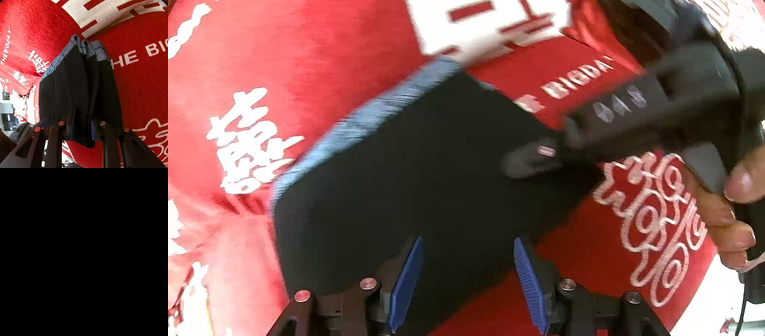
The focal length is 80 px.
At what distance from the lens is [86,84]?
117 millimetres

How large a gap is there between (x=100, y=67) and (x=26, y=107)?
126.8 cm

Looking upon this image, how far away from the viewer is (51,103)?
17.5 centimetres

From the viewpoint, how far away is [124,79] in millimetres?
135

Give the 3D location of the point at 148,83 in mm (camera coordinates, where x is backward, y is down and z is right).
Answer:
(-101, -3, 108)

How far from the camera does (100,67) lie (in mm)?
122

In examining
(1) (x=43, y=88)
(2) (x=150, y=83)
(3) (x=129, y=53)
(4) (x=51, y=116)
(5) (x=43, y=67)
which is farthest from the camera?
(5) (x=43, y=67)

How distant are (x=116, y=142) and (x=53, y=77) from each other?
0.590ft

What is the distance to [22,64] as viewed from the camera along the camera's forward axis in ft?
1.227

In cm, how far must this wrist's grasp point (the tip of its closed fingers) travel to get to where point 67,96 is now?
4.0

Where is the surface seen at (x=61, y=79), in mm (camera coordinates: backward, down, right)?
(-161, -10, -46)

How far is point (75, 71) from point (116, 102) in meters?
0.081

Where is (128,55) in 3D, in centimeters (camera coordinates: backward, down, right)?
(-13.3, -5.8, 8.8)

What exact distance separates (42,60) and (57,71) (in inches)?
7.68

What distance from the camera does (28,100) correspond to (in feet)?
2.331

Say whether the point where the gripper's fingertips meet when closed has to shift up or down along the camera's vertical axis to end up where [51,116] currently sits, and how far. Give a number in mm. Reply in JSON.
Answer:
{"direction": "down", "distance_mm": 34}

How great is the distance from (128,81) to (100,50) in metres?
0.075

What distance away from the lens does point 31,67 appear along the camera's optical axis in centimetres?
39.9

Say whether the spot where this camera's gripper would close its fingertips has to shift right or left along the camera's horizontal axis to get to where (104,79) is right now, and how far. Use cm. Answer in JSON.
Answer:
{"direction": "right", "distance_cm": 3.2}

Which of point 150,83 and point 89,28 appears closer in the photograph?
point 150,83

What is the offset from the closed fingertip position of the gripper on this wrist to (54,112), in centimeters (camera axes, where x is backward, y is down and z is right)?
(-3.8, 2.1, -6.7)

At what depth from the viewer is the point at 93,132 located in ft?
0.222

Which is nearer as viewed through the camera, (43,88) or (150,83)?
(150,83)

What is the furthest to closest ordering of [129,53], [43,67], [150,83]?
1. [43,67]
2. [129,53]
3. [150,83]

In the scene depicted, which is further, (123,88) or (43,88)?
(43,88)

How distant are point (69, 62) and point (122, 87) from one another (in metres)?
0.109

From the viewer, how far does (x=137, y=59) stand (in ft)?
0.394
